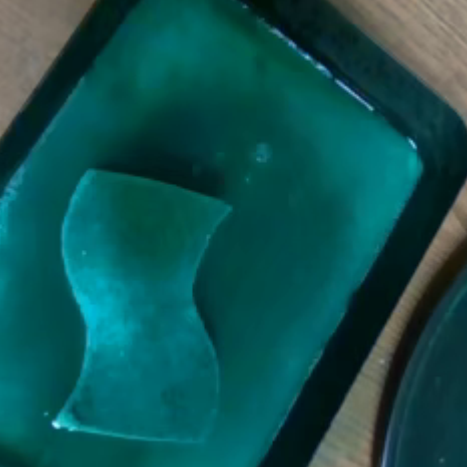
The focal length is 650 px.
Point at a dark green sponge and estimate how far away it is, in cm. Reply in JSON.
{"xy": [139, 227], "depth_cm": 29.0}
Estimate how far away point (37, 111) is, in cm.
28.6
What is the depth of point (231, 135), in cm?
32.5
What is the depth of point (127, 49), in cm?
30.5
